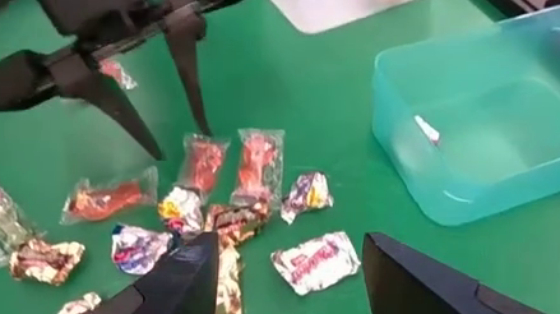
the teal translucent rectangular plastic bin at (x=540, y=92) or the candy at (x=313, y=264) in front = the candy
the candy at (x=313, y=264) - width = 0.032 metres
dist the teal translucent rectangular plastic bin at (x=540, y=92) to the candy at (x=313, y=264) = 0.260 metres
